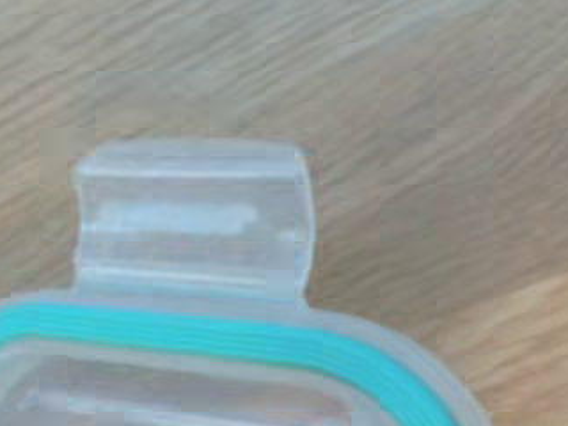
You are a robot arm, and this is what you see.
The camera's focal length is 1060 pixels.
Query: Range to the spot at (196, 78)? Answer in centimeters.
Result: 21.0 centimeters
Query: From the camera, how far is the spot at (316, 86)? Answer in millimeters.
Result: 203 millimeters
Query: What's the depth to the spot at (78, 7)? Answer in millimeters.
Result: 218 millimeters
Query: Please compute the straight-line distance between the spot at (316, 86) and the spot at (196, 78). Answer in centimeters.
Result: 2.4 centimeters
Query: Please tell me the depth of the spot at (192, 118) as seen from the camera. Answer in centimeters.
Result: 20.9 centimeters
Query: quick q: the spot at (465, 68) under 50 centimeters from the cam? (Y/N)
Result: Y
